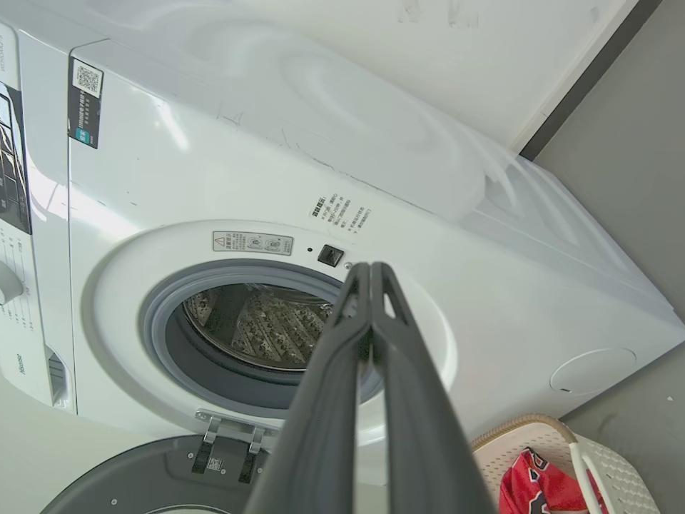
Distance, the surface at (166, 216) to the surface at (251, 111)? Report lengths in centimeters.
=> 12.4
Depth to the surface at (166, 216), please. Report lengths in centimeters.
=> 33.1
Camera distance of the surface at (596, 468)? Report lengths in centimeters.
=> 36.9
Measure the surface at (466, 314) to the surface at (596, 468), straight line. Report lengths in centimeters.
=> 22.9
